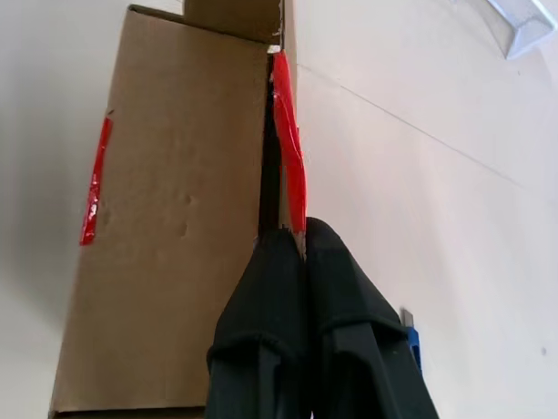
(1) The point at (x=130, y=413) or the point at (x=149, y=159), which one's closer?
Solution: the point at (x=130, y=413)
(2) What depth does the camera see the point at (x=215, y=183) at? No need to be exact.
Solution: about 121 millimeters
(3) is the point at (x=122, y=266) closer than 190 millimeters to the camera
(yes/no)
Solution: yes
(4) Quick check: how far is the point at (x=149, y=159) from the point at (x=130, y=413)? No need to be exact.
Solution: about 74 millimeters
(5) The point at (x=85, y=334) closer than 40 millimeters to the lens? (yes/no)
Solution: no
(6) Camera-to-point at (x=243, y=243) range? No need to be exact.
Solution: about 115 millimeters
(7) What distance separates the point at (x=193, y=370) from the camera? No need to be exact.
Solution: about 97 millimeters
